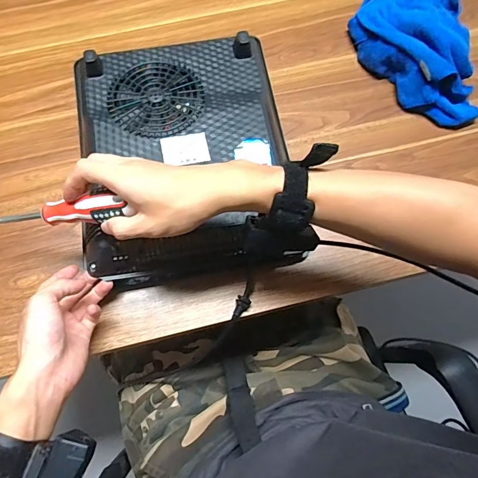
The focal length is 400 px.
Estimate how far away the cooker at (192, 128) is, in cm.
51.3
